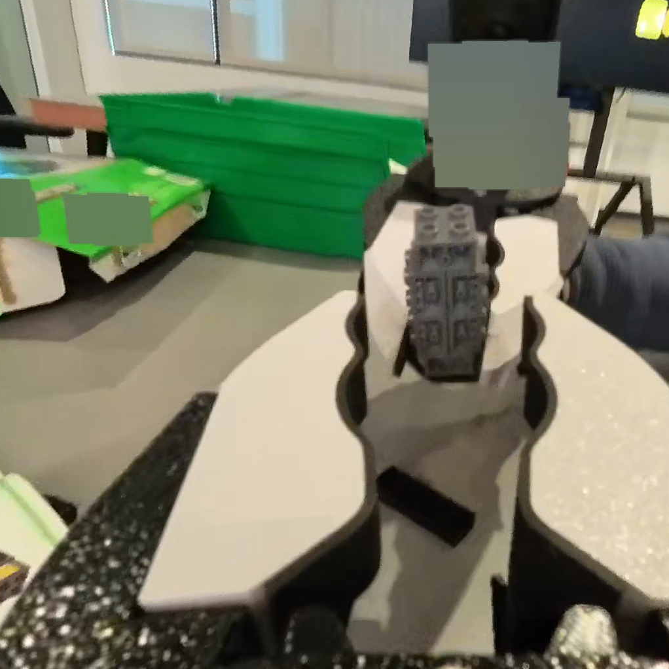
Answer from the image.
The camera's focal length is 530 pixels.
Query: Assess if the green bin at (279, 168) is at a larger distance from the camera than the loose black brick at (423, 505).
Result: yes
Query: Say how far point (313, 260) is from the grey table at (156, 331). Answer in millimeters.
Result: 194
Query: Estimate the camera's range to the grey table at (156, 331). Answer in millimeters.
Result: 402
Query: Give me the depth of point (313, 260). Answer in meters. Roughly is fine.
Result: 0.55
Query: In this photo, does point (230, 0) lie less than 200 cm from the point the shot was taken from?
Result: no
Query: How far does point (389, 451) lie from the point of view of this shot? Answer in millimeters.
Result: 278
